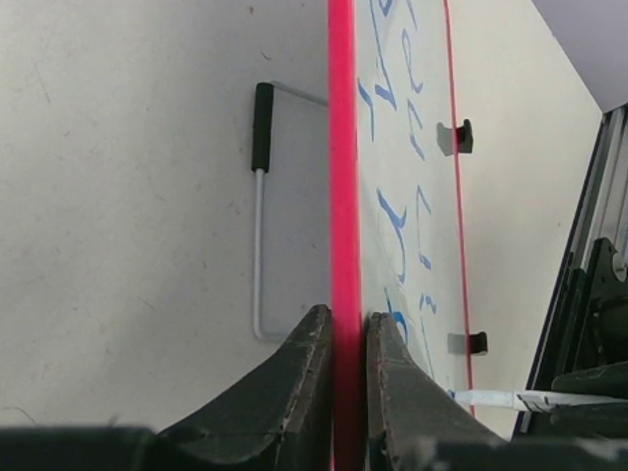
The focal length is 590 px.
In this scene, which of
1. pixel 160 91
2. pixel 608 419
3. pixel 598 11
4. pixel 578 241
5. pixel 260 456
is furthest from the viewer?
pixel 598 11

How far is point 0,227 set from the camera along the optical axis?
0.258 meters

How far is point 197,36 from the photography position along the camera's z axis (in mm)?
336

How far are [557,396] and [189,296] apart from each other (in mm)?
187

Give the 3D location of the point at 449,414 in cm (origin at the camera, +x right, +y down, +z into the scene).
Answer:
(1.9, 2.5, 8.0)

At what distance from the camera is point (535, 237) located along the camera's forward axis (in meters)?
0.504

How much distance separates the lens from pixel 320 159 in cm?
37.3

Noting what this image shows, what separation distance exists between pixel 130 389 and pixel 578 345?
38.4 cm

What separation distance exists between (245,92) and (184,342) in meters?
0.147

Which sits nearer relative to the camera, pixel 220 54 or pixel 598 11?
pixel 220 54

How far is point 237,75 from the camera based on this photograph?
1.139 ft

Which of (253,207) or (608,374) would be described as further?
(253,207)

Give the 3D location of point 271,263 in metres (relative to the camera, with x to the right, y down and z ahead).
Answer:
(-0.023, 0.016, 0.335)

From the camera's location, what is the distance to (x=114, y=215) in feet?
0.943

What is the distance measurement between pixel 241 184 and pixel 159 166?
0.152 ft

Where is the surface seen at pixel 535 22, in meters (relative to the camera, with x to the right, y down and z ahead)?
(0.224, -0.214, 0.582)

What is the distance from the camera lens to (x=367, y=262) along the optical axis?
0.479 feet

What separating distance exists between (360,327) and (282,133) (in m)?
0.242

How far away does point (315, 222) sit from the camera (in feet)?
1.179

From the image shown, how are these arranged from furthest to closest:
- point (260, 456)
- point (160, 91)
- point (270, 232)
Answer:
point (270, 232), point (160, 91), point (260, 456)

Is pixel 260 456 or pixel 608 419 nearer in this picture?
pixel 260 456

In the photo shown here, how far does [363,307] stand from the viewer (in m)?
0.135

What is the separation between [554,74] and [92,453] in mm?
632
